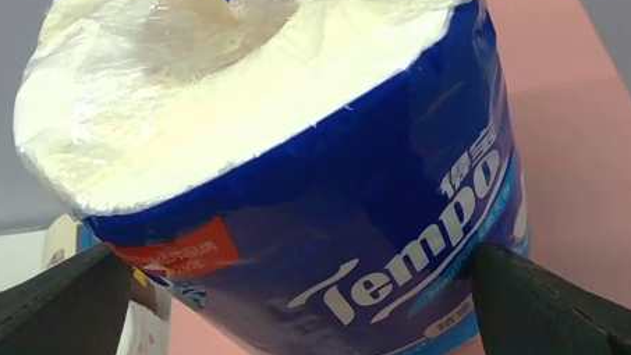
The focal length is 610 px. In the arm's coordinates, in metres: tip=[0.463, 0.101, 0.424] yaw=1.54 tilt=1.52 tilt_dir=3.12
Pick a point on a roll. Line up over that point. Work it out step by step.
Roll: pixel (261, 113)
Going straight down, the gripper lands at: (299, 252)
Offset right in the image ≈ 0.015 m (as if seen from straight overhead; perspective puts the point's pixel left of the landing spot)
Offset up in the image ≈ -0.010 m (as if seen from straight overhead; perspective puts the point's pixel above the landing spot)
Image right, in the arm's axes = (cos(yaw), sin(yaw)) = (cos(1.54), sin(1.54)) = (0.031, 1.000)
Image up, in the arm's axes = (-sin(yaw), cos(yaw)) = (-1.000, 0.031)
Move = offset right * image right + offset up * image up = 0.015 * (0.031, 1.000) + (-0.010) * (-1.000, 0.031) = (0.010, 0.015) m
Goal = tip + move = (0.463, 0.101) + (0.010, 0.015) = (0.473, 0.116) m
Length of the move = sqrt(0.010^2 + 0.015^2) = 0.018 m
Lined up to begin with (within 0.02 m)? 0.018 < 0.02, so yes
